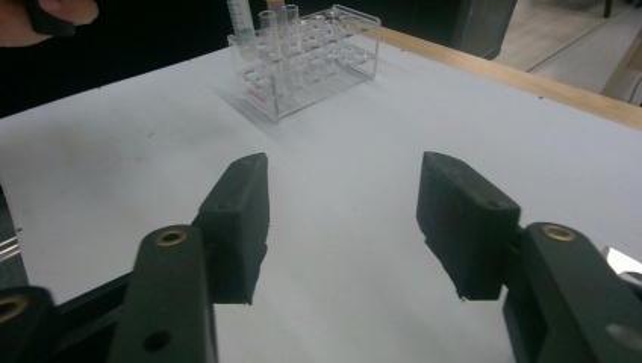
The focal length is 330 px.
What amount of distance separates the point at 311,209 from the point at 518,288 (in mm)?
200

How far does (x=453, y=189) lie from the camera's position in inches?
3.36

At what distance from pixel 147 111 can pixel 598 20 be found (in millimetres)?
3342

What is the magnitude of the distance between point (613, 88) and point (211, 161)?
1.59 metres

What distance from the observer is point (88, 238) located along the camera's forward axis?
251 millimetres

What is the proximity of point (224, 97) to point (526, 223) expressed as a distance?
0.34 meters

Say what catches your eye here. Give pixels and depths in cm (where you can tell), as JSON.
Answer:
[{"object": "clear tube rack", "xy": [306, 64]}, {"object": "white bench", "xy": [379, 136], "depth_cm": 33.5}]

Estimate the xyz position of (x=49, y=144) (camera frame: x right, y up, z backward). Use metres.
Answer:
(-0.282, 0.039, -0.340)

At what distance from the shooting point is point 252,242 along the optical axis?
0.276ft

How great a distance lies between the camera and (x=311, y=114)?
36.9cm

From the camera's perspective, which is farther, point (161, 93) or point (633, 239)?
point (161, 93)

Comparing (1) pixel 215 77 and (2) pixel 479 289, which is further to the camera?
(1) pixel 215 77

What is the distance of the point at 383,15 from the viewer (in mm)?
1398

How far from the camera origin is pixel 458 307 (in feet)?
0.67

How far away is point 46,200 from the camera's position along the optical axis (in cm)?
28.1

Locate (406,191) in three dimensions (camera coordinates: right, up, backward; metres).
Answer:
(0.073, -0.008, -0.279)

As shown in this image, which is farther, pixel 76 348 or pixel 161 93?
pixel 161 93

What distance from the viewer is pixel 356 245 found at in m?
0.24
